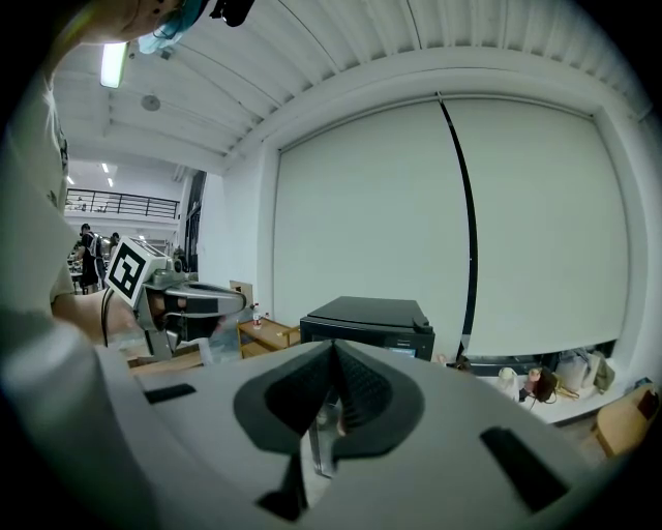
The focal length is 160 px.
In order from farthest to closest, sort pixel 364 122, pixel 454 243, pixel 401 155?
pixel 364 122, pixel 401 155, pixel 454 243

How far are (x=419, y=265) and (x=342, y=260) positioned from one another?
1.860 feet

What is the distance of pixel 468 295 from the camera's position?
2.670 ft

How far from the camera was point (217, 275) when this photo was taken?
2043 mm

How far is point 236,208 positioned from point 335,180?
134.7 centimetres

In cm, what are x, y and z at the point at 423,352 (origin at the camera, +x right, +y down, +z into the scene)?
(23.3, 22.9, 34.3)

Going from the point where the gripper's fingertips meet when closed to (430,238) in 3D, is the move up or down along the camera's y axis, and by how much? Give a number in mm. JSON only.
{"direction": "up", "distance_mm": 223}

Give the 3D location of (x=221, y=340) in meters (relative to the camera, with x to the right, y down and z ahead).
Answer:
(-1.004, 0.676, 1.139)

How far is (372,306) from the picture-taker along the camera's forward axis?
0.607m

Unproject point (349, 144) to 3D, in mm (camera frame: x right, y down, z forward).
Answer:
(131, -1061, 1176)

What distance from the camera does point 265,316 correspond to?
1.534m

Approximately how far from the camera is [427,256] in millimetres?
934

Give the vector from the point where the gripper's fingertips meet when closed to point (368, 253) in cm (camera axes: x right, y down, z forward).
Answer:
(26.1, -13.7, 102.5)

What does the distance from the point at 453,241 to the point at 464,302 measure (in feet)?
1.321

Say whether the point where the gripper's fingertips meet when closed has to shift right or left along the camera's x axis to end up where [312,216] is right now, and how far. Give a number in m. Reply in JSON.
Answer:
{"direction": "left", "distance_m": 0.186}

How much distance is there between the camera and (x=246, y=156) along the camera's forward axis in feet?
5.533

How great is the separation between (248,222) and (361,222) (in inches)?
48.35

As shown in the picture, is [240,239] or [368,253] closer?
[368,253]

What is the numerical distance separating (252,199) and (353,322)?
66.78 inches

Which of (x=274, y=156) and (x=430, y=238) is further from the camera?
(x=274, y=156)

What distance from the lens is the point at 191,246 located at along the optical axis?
12.624ft

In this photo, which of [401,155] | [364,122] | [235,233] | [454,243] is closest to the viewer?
[454,243]

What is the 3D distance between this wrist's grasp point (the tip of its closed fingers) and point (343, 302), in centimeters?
59.8

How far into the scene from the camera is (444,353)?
2.853 ft

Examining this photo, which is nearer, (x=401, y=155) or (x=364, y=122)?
(x=401, y=155)

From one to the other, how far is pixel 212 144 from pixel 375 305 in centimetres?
282.6

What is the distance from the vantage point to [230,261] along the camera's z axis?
1.801 m
